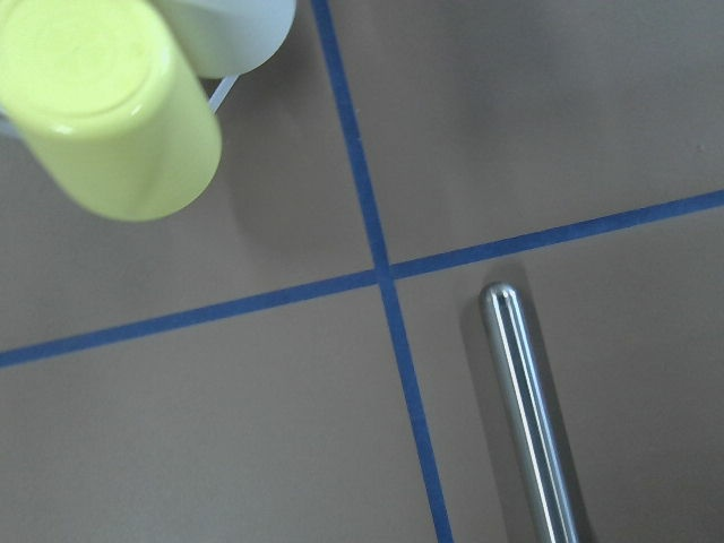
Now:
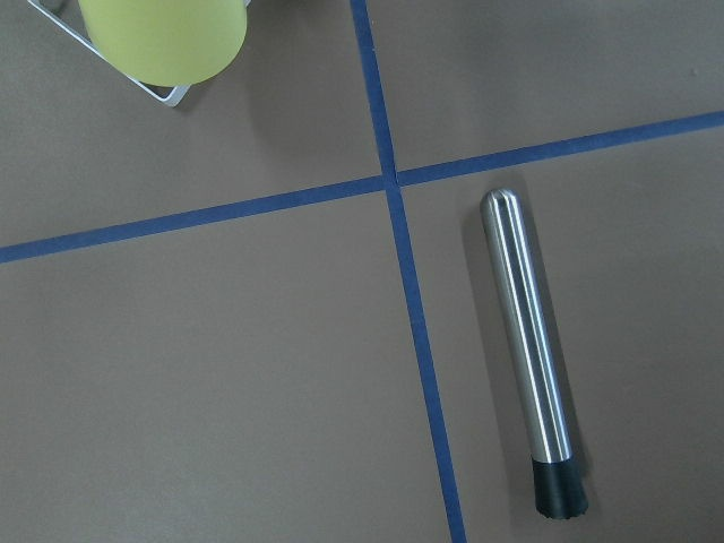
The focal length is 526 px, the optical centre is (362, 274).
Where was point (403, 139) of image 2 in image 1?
[395, 231]
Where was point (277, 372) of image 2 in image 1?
[272, 477]
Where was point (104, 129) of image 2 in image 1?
[82, 232]
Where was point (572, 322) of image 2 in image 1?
[579, 415]
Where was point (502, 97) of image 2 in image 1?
[498, 183]
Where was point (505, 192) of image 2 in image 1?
[504, 288]
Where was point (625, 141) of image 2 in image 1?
[629, 224]
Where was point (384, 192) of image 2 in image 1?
[377, 286]
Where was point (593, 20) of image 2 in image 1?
[591, 98]
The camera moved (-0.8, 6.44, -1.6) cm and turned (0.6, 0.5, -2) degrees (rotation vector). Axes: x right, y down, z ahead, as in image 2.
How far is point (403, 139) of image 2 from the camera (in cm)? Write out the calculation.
In image 1: (395, 231)
Lens distortion: small
Corrected for the turn = (395, 231) rotated by (-0.6, -0.5, 2) degrees = (392, 238)
Shift in y = 238 - 139 = 99 px
Pixels from centre = 238 - 274 = -36 px
Depth = (focal length · move down - pixels from centre · move ahead) / shift = (526 · 6.44 - (-36) · (-1.6)) / 99 = (3387.44 - 57.6) / 99 = 3329.84 / 99 = 33.6 cm
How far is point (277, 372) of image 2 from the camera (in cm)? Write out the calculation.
In image 1: (272, 477)
Lens distortion: small
Corrected for the turn = (272, 477) rotated by (-0.6, -0.5, 2) degrees = (260, 480)
Shift in y = 480 - 372 = 108 px
Pixels from centre = 480 - 274 = 206 px
Depth = (focal length · move down - pixels from centre · move ahead) / shift = (526 · 6.44 - 206 · (-1.6)) / 108 = (3387.44 - (-329.6)) / 108 = 3717.04 / 108 = 34.4 cm
